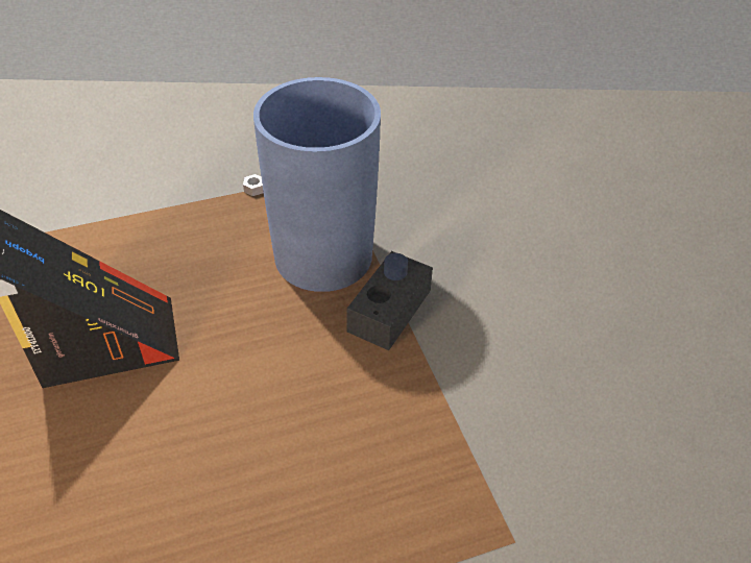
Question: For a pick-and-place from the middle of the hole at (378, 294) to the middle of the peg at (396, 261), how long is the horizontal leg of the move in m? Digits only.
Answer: 0.030

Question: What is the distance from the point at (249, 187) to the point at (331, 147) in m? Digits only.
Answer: 0.214

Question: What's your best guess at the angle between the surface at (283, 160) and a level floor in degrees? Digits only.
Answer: 90

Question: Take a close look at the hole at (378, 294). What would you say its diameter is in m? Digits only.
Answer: 0.020

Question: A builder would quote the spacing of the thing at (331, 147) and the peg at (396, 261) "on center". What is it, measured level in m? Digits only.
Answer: 0.081

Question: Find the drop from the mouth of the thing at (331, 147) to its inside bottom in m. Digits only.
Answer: 0.155

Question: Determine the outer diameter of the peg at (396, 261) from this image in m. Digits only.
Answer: 0.020

